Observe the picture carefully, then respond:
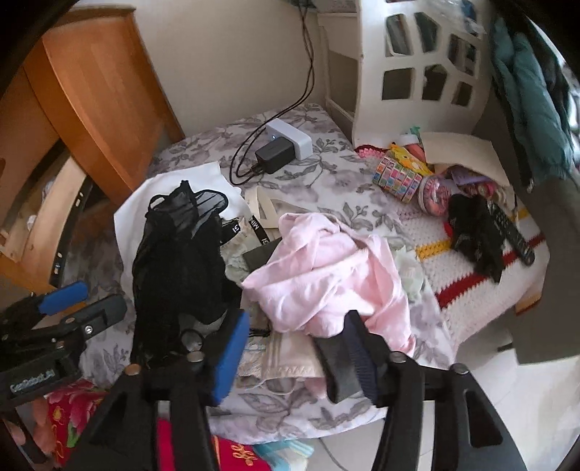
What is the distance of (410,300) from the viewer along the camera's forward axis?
0.871 feet

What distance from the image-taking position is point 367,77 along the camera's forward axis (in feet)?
0.90

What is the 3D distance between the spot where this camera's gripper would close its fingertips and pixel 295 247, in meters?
0.08

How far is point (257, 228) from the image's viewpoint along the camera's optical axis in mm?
269

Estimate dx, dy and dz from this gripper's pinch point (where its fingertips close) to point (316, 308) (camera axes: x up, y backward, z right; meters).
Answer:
(-0.001, -0.026, 0.015)

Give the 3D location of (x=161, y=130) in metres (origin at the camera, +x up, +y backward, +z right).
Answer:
(0.318, -0.431, -0.337)

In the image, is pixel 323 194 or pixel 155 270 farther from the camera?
pixel 323 194

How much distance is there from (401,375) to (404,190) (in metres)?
0.33

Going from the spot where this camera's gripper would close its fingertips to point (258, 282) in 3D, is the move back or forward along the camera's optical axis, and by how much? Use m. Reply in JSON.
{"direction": "forward", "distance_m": 0.052}

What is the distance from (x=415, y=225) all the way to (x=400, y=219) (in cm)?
2.9

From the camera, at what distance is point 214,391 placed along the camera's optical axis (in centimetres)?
6.2

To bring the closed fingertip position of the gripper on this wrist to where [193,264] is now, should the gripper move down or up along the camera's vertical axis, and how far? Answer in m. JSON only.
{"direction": "up", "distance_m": 0.028}

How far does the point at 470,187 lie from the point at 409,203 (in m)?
0.15

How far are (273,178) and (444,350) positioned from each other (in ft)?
1.30

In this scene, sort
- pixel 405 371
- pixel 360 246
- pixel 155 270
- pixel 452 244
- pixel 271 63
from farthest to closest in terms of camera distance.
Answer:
pixel 271 63, pixel 452 244, pixel 360 246, pixel 155 270, pixel 405 371

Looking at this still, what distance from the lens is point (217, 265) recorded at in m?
0.18

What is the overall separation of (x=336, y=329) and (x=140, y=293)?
0.19 metres

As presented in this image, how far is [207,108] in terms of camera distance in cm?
50.1

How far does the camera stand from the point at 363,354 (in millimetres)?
83

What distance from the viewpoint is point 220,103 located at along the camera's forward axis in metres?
0.50

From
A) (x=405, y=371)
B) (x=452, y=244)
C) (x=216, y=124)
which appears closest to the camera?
(x=405, y=371)

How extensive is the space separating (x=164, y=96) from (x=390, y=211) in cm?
63.3

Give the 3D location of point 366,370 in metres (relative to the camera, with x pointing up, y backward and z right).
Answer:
(-0.046, -0.076, 0.029)

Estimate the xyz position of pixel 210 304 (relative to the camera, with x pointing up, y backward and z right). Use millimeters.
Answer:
(-38, -163, -65)

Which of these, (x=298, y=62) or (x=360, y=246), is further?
(x=298, y=62)

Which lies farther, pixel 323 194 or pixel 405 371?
pixel 323 194

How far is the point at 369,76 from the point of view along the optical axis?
0.893 feet
